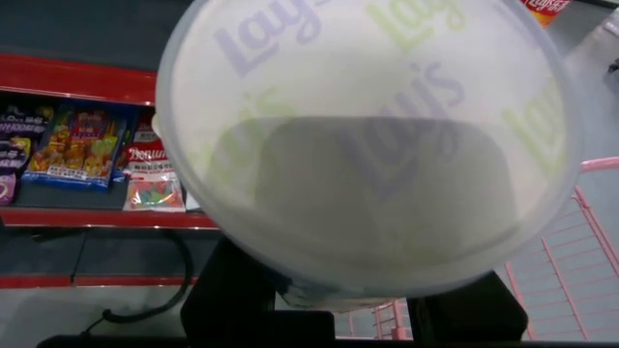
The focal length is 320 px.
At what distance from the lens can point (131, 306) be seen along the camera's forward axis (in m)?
1.04

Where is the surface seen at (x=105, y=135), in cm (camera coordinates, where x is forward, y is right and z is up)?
(74.5, -47.7, 9.0)

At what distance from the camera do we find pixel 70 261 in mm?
982

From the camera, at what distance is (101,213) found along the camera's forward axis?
2.280 ft

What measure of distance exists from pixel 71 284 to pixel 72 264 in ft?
0.24

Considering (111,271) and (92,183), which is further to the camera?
(111,271)

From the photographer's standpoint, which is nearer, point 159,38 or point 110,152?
point 159,38

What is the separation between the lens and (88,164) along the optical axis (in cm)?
70.5

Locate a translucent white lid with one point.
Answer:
[368, 135]

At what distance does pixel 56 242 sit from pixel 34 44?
0.88 m

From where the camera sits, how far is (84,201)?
0.69m

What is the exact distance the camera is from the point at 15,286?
98.2 cm

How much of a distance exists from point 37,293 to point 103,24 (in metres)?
1.03

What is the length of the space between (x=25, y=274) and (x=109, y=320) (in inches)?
11.04

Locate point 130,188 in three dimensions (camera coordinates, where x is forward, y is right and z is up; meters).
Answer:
(0.713, -0.401, -0.035)

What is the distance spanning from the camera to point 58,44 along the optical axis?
366 mm

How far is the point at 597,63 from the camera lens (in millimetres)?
2339

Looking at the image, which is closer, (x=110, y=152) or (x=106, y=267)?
(x=110, y=152)
